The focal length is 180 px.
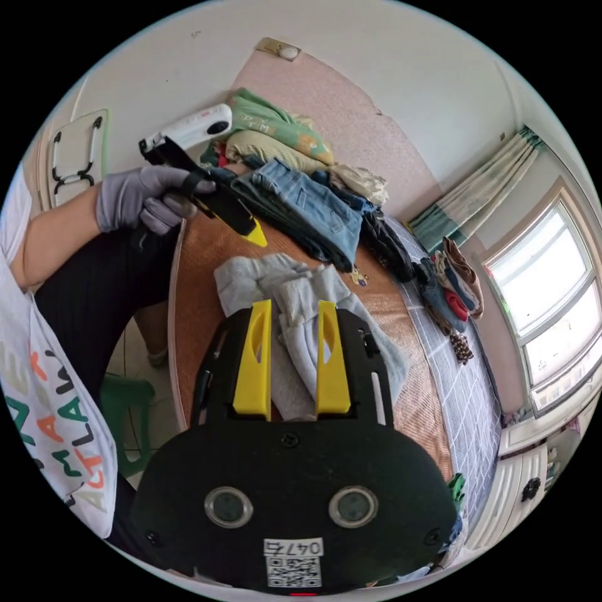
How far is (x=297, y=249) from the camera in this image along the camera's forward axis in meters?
0.519

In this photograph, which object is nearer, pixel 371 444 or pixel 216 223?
pixel 371 444

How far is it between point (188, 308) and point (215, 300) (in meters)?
0.056

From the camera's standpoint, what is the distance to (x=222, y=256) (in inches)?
14.91

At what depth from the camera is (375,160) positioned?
1.180m

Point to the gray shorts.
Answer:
[301, 313]

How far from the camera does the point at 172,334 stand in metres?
0.259

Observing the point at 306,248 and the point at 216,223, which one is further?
the point at 306,248

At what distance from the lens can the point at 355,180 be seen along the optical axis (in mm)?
723

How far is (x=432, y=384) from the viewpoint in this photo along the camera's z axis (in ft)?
2.005

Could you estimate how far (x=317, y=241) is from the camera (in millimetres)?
534

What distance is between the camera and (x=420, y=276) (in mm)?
1057

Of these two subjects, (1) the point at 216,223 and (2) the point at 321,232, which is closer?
(1) the point at 216,223

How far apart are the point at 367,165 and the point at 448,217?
1.371 metres

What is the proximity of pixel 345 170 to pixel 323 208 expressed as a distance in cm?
37.2

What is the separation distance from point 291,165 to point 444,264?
1.021 m

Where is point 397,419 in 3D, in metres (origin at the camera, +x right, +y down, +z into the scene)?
(0.291, 0.351, 0.424)

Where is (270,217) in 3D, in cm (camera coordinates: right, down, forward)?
(-10.1, -27.2, 50.4)
